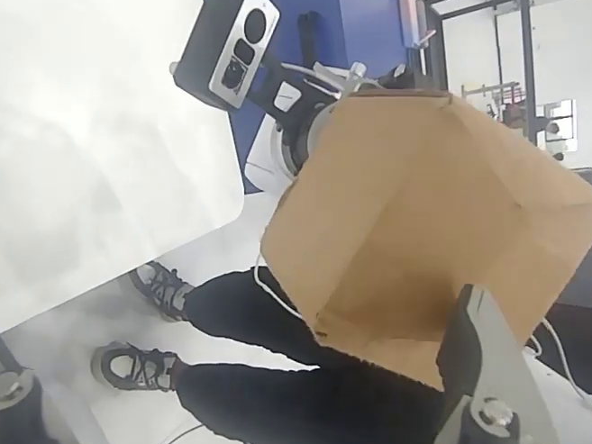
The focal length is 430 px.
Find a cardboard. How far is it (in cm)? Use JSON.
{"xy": [414, 198], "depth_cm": 12.5}
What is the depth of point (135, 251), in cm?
50.7
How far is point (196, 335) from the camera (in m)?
1.59
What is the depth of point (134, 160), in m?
0.51
